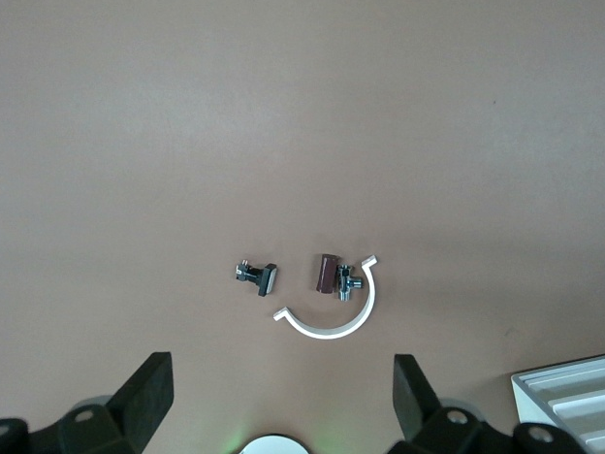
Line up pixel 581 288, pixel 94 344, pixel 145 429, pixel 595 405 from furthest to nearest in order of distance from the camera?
pixel 94 344
pixel 581 288
pixel 595 405
pixel 145 429

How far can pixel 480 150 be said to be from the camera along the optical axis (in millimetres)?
593

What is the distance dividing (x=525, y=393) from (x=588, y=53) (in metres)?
0.54

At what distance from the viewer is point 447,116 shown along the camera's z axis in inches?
23.13

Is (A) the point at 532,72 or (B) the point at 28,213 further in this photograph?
(B) the point at 28,213

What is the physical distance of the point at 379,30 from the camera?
22.54 inches

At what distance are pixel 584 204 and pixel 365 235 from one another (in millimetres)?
357

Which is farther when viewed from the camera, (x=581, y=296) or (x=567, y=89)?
(x=581, y=296)

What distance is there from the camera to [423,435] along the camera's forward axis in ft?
0.32

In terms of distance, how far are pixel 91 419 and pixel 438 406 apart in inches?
3.99

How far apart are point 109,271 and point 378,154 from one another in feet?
1.64

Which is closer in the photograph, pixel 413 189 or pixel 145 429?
pixel 145 429

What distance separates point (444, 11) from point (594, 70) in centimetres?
24.7

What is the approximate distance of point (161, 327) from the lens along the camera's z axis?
0.67 meters

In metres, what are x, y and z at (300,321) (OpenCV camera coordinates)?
(-0.004, 0.165, 0.652)

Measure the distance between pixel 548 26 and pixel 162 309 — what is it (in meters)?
0.77

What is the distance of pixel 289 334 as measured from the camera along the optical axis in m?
0.66

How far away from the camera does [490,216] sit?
0.61 metres

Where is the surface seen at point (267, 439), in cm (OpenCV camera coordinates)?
(-6.5, 39.1, 68.0)

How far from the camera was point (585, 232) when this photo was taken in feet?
1.99

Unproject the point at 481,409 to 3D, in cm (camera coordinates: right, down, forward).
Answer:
(32.3, 33.0, 66.5)

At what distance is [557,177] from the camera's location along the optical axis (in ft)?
1.95

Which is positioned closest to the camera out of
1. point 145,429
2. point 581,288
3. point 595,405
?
point 145,429
